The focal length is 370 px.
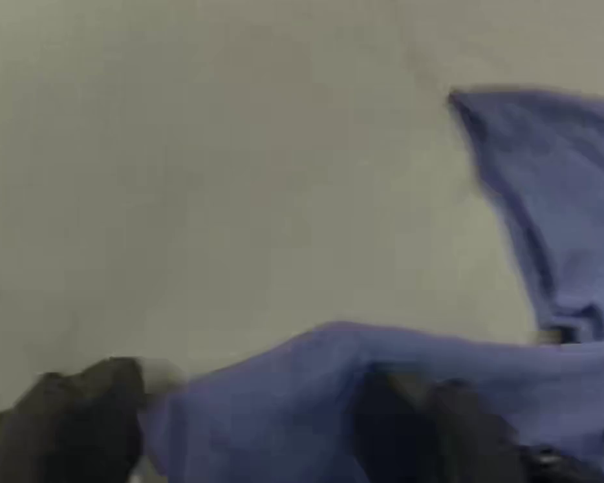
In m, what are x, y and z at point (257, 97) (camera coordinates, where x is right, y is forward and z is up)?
(-0.019, 0.151, 0.062)

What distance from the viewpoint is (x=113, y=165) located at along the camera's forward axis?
0.129 meters

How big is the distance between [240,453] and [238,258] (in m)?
0.064

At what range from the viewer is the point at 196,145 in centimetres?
13.7

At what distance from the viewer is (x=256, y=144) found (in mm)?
141

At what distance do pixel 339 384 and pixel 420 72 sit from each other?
0.501ft

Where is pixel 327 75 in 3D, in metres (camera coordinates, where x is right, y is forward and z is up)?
(0.014, 0.161, 0.077)

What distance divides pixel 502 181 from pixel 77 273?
0.178 m

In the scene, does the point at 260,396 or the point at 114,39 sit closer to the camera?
the point at 260,396

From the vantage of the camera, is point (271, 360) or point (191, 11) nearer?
point (271, 360)

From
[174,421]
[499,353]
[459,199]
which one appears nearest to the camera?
[174,421]

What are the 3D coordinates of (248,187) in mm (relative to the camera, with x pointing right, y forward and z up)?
(-20, 134, 20)

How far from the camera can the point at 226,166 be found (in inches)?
5.36

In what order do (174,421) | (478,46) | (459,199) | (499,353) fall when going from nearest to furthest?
1. (174,421)
2. (499,353)
3. (459,199)
4. (478,46)

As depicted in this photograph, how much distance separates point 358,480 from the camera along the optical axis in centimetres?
10.1

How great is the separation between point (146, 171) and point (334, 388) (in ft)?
0.338

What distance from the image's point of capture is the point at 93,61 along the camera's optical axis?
14.6 centimetres

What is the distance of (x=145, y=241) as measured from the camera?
0.395ft

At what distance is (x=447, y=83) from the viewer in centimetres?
17.3

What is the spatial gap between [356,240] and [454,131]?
0.079 metres

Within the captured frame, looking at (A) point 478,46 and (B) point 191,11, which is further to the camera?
(A) point 478,46

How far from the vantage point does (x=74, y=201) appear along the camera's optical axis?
12.1 centimetres

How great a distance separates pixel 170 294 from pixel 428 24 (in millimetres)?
208
